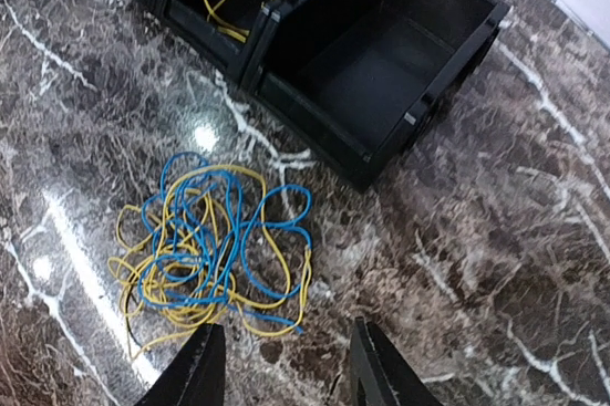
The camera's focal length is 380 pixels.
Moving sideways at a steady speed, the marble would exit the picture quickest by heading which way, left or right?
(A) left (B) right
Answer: B
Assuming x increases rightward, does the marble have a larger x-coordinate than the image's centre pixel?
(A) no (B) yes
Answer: B
